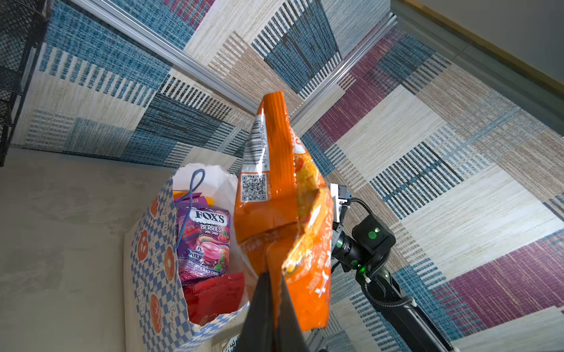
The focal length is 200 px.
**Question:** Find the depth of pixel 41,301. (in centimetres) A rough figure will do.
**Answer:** Roughly 34 centimetres from the viewpoint.

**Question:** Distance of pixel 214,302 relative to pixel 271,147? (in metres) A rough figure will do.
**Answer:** 0.37 metres or so.

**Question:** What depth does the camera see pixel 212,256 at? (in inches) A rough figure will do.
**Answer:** 16 inches or so.

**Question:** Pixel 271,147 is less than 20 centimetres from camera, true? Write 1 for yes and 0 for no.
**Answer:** 1

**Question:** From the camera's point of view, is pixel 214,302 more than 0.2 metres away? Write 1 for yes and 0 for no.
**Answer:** 1

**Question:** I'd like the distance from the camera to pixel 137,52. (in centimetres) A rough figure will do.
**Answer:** Approximately 46 centimetres.

